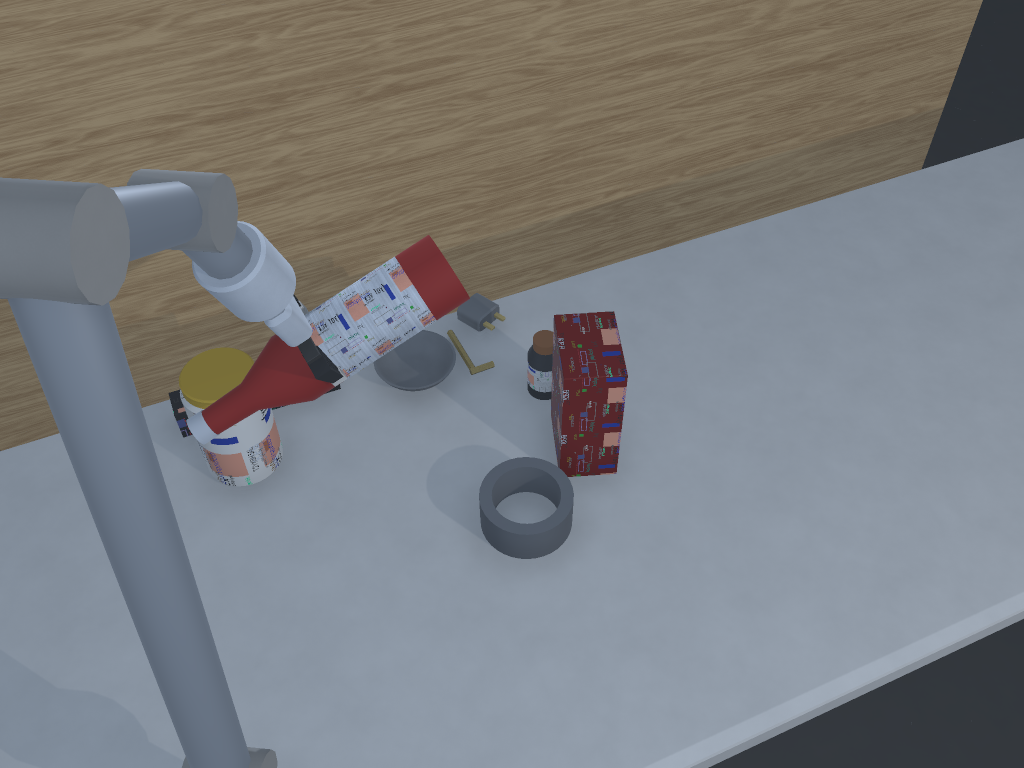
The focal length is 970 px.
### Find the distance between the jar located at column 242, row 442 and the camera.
Around 107.6 cm

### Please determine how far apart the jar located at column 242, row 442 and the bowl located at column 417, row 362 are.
Around 27.1 cm

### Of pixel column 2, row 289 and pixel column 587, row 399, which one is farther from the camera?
Pixel column 587, row 399

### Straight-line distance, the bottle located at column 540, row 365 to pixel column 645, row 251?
Around 82.0 cm

